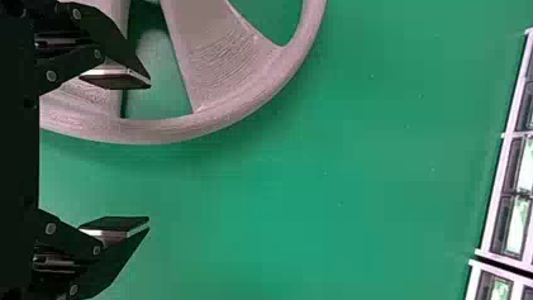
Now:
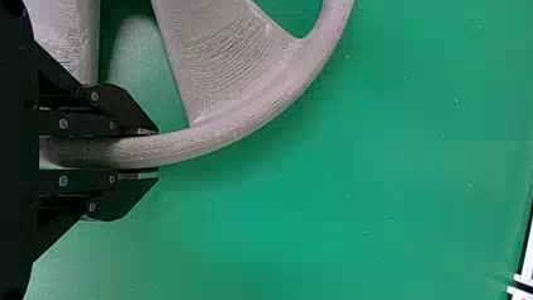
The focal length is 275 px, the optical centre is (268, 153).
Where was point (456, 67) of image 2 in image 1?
[418, 70]
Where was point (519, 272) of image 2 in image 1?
[479, 247]
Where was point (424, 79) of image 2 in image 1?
[390, 79]
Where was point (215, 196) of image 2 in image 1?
[214, 171]
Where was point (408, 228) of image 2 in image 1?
[377, 205]
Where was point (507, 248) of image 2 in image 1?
[468, 226]
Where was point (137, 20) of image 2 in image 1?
[154, 34]
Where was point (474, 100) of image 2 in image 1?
[435, 98]
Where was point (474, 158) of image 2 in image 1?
[436, 147]
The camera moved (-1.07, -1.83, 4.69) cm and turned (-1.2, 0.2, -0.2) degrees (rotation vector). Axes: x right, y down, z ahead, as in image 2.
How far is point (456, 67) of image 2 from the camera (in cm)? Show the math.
Same point in image 1: (418, 70)
Lens distortion: small
Without the rotation = (418, 70) rotated by (1.2, -0.2, 0.2) degrees = (418, 64)
Parallax in x = 418 − 456 = -38 px
Pixels from centre = 418 − 268 = 150 px
Depth = (focal length × move right − pixels from centre × move ahead) ÷ parallax = (275 × (-1.07) − 150 × 4.69) ÷ (-38) = (-294.25 − 703.5) ÷ (-38) = -997.75 ÷ (-38) = 26.3 cm
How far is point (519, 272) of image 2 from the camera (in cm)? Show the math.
Same point in image 1: (479, 247)
Lens distortion: small
Without the rotation = (479, 247) rotated by (1.2, -0.2, 0.2) degrees = (476, 241)
Parallax in x = 476 − 519 = -43 px
Pixels from centre = 476 − 268 = 208 px
Depth = (focal length × move right − pixels from centre × move ahead) ÷ parallax = (275 × (-1.07) − 208 × 4.69) ÷ (-43) = (-294.25 − 975.52) ÷ (-43) = -1269.77 ÷ (-43) = 29.5 cm
